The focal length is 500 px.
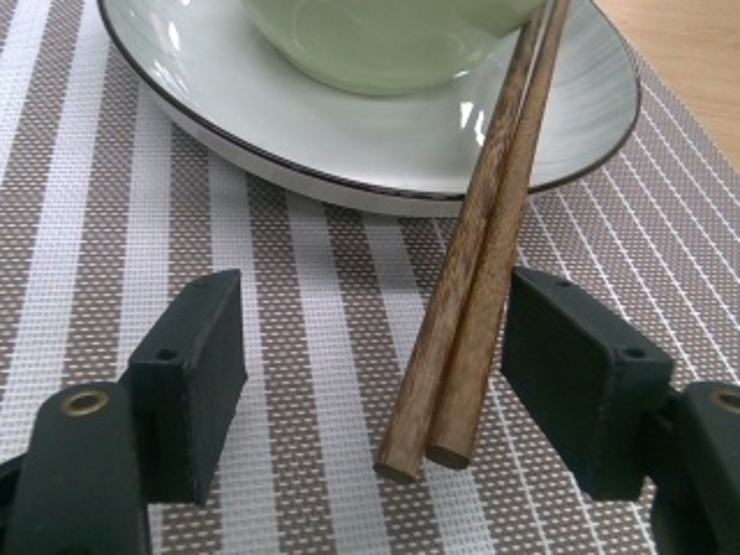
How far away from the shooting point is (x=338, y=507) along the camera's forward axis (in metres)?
0.106

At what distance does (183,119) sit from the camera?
0.120m

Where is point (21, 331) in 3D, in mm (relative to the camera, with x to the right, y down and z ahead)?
(-81, 13, 109)

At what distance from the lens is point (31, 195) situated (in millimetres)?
131

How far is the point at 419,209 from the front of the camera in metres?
0.128

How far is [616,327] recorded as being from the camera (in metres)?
0.077

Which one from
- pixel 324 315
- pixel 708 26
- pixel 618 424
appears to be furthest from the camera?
pixel 708 26

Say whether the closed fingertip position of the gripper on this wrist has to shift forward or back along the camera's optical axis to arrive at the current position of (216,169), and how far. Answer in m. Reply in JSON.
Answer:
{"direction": "forward", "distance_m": 0.038}

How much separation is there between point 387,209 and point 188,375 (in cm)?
7.6

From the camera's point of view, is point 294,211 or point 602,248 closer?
point 294,211

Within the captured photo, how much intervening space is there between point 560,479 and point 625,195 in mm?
115

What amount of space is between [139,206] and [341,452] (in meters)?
0.087

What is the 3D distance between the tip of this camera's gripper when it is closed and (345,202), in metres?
0.030

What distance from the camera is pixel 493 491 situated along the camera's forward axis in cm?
11.7

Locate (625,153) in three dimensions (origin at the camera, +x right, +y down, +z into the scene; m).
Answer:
(0.100, -0.049, 0.206)

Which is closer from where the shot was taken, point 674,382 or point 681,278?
point 674,382

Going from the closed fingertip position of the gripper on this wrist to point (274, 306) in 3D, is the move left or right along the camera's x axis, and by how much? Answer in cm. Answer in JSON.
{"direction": "left", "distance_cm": 2.4}

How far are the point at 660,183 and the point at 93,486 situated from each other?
0.698 feet

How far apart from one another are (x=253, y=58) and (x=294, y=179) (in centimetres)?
7.8

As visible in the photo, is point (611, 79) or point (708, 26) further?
point (708, 26)

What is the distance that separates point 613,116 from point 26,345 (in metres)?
0.180

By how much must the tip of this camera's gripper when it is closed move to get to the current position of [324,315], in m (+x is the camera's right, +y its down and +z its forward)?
(-0.011, 0.003, 0.018)

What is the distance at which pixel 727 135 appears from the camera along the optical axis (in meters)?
0.233

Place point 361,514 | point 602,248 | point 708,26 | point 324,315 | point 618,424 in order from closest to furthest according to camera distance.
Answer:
point 618,424 → point 361,514 → point 324,315 → point 602,248 → point 708,26

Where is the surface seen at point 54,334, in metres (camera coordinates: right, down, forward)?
(-0.074, 0.013, 0.111)

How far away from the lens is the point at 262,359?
121 millimetres

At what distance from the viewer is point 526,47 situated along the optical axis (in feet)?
0.503
